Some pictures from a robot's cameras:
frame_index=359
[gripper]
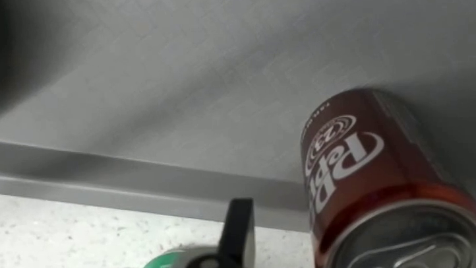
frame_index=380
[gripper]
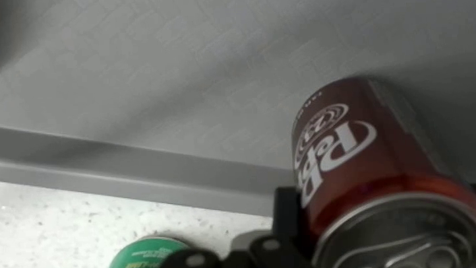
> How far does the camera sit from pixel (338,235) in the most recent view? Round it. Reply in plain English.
0.13 m or so.
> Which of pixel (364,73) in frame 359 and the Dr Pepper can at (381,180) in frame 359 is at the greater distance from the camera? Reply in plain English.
Pixel (364,73) in frame 359 lies farther out.
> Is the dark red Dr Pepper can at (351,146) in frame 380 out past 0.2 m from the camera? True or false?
False
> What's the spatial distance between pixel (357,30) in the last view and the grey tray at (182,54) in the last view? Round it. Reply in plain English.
I get 0.08 m.
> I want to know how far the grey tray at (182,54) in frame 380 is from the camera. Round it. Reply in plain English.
Depth: 0.22 m.
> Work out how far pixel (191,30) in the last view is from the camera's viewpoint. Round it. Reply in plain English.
Its depth is about 0.21 m.
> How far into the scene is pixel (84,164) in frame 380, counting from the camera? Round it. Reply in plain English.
Pixel (84,164) in frame 380 sits about 0.23 m away.
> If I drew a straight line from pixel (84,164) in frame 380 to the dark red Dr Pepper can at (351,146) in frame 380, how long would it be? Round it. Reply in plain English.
I'd say 0.13 m.
